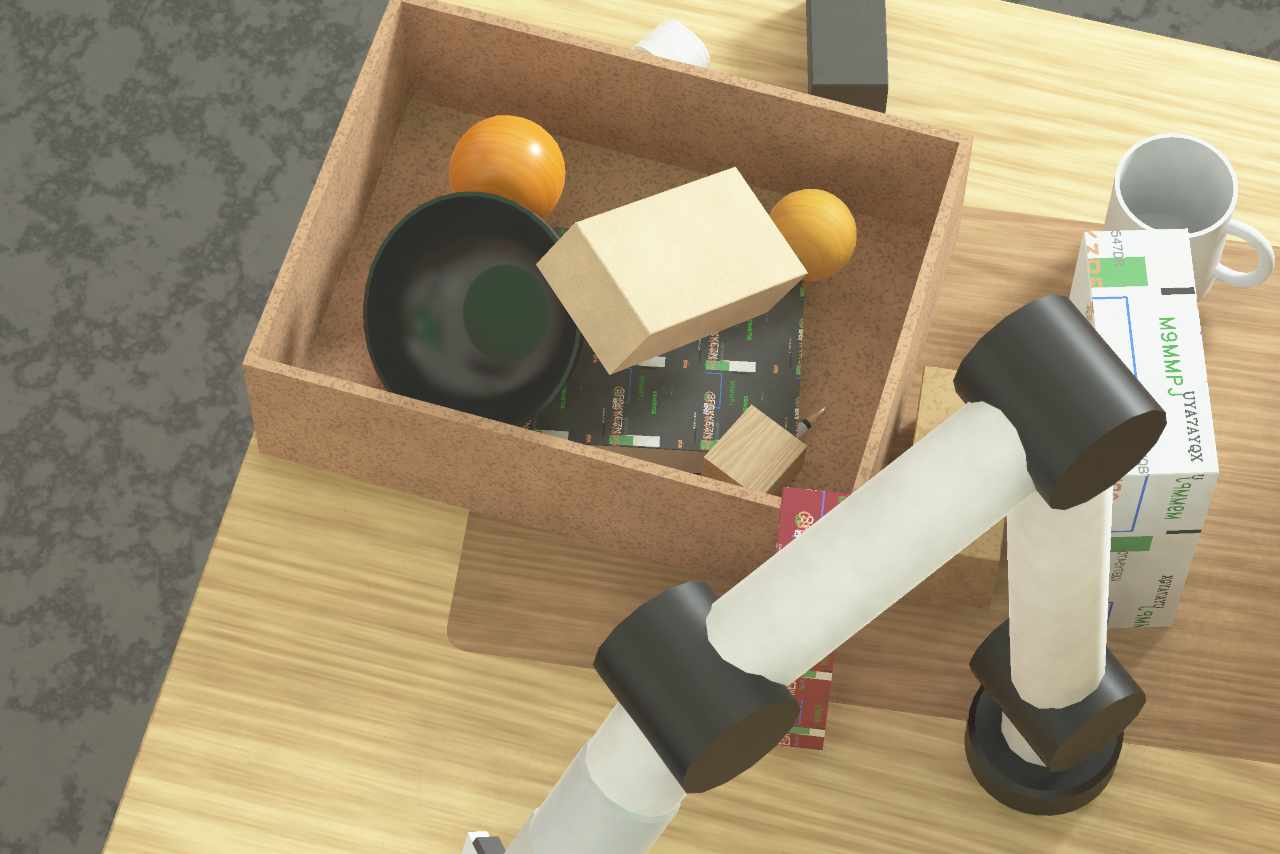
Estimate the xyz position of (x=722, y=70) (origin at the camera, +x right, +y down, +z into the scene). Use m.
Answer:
(0.058, -0.250, 2.521)

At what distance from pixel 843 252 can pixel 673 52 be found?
8.58 inches

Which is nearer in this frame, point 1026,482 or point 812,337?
point 1026,482

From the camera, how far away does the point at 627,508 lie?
2286 millimetres

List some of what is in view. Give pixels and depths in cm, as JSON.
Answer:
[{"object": "block", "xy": [756, 455], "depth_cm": 229.7}, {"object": "box", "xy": [671, 269], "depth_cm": 224.4}]

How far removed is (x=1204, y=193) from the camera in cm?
241.7

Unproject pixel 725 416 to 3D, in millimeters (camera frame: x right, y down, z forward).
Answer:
(56, -7, 2347)

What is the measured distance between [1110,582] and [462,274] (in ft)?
1.535

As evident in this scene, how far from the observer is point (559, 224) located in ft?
8.062

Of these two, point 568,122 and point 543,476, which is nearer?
point 543,476

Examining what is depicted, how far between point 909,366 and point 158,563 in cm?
111.2

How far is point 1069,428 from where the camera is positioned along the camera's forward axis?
177.2cm

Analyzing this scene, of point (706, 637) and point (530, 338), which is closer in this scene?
point (706, 637)

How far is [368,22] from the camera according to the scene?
11.560 feet

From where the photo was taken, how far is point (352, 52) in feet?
11.505

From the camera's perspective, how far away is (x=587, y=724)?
7.498 ft

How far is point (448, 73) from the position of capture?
96.97 inches

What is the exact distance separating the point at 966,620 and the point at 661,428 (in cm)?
23.3
